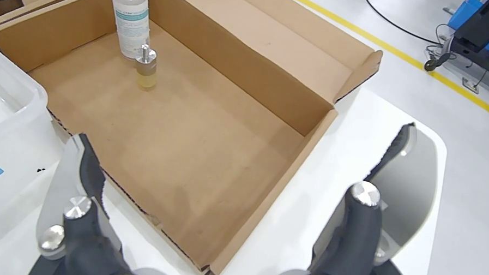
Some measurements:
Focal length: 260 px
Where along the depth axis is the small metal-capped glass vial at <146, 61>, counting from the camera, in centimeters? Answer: The small metal-capped glass vial at <146, 61> sits about 30.9 cm away.
